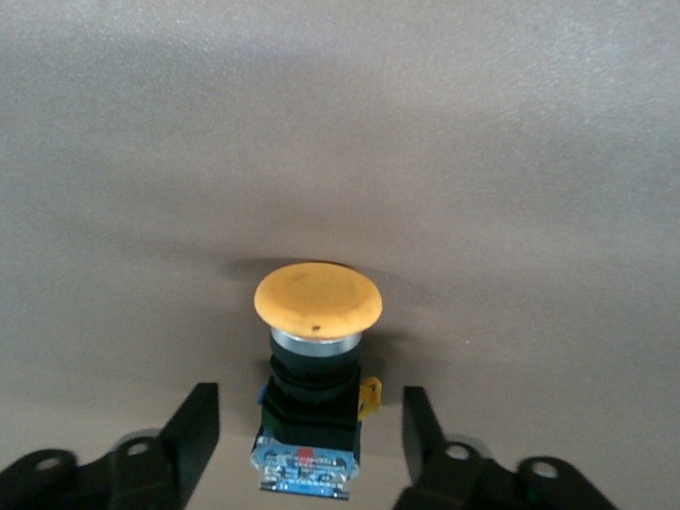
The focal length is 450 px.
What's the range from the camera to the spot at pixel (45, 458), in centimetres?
About 10.4 cm
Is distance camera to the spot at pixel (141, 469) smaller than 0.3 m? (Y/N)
Y
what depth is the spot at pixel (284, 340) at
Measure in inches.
About 5.0 in
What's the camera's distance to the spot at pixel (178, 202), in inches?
About 5.9 in
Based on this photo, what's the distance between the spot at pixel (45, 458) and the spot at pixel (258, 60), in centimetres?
About 11.8 cm
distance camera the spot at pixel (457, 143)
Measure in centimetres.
About 13.5 cm
